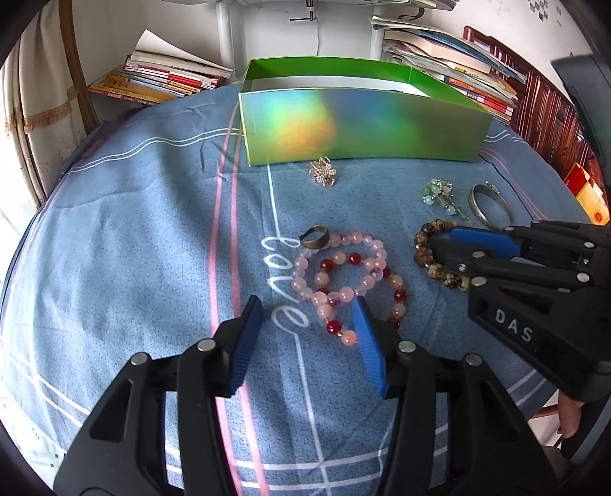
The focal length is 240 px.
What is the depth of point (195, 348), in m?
0.07
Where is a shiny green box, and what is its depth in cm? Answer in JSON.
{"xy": [302, 107], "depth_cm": 16.6}
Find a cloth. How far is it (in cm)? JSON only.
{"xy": [155, 238], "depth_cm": 15.7}
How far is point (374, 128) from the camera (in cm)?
18.8
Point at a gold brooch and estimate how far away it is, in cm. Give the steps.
Pixel: (321, 169)
Edge pixels: (315, 160), (331, 186)
Apparent size = sqrt((331 - 315)^2 + (186 - 160)^2) = 31 px
Actual size: about 2.5 cm
Depth = focal length * actual size / apparent size = 240 * 2.5 / 31 = 19.4 cm
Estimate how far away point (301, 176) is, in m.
0.20
